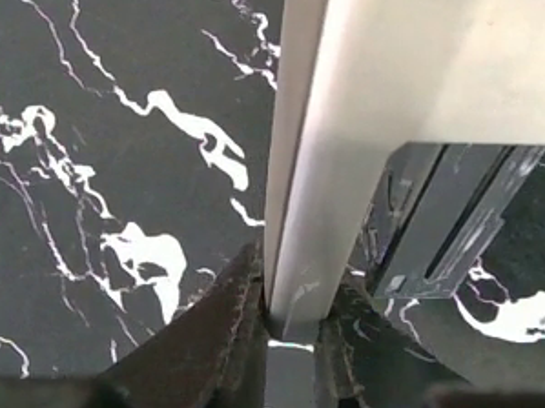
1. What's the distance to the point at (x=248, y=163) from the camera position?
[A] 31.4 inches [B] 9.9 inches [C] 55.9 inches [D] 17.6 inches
[B]
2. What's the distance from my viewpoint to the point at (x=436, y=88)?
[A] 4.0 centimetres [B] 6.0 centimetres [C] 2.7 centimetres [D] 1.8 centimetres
[B]
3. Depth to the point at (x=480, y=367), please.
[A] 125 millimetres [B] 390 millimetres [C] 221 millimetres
[C]
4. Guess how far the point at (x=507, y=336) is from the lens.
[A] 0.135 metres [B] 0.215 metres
[B]
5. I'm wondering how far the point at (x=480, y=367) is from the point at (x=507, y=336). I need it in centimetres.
1.4 centimetres
